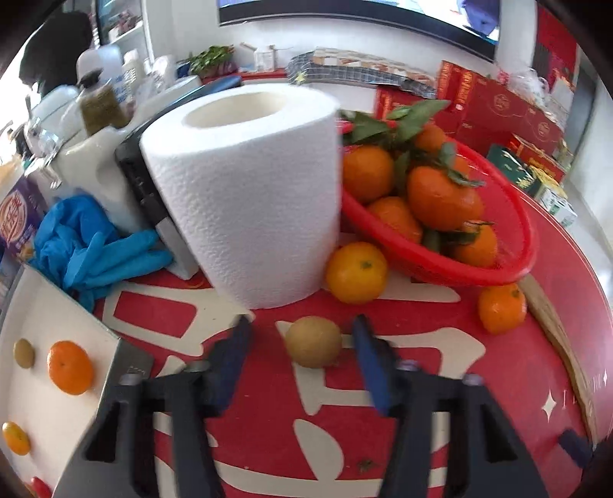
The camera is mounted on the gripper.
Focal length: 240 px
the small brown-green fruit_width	27 millimetres
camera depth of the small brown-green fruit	100 millimetres
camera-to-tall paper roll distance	68 millimetres
